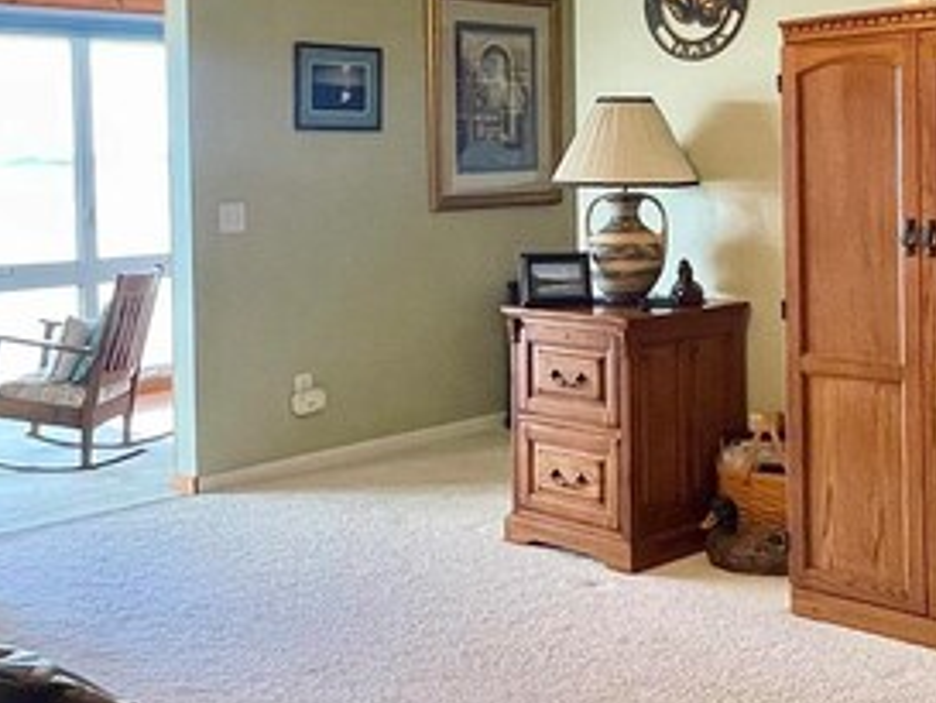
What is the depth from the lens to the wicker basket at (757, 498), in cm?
402.3
